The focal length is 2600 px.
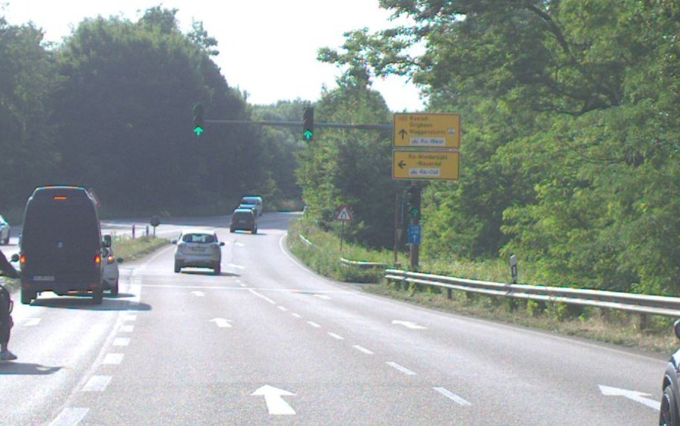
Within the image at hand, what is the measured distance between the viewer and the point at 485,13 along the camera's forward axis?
65.8m

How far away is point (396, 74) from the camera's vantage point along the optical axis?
220ft

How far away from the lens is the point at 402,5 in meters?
68.8

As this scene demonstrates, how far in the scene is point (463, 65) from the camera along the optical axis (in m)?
62.8

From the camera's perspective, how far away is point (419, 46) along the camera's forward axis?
65.7 m

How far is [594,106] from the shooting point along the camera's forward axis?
6386 cm

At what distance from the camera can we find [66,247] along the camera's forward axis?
2453 inches

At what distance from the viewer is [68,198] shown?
6257cm
